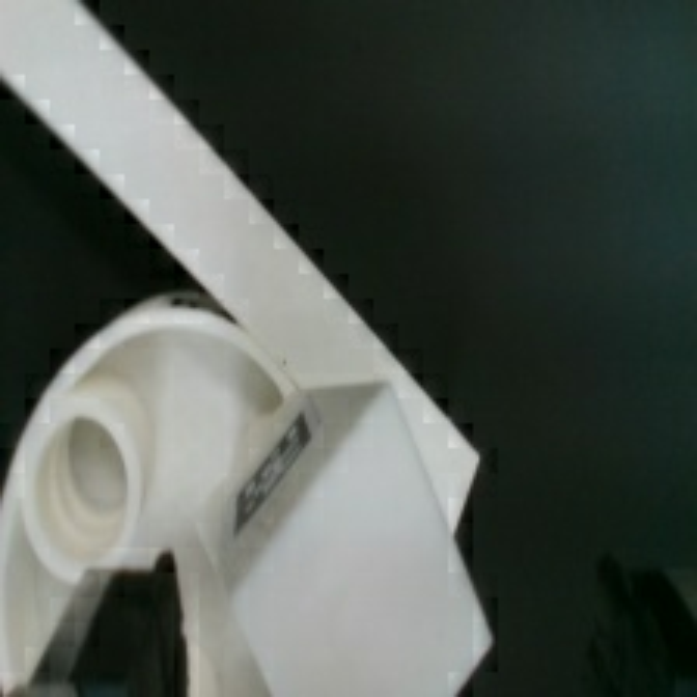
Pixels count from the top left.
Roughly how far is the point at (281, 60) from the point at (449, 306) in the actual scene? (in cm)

roughly 8.0 centimetres

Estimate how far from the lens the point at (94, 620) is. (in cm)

That's 7.0 centimetres.

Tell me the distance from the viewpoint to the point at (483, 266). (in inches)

I'd say 7.4 inches.

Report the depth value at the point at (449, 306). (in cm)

I'd say 18.8 centimetres.

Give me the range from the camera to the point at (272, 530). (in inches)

Close to 3.5 inches.

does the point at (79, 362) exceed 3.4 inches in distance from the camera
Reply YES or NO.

YES.

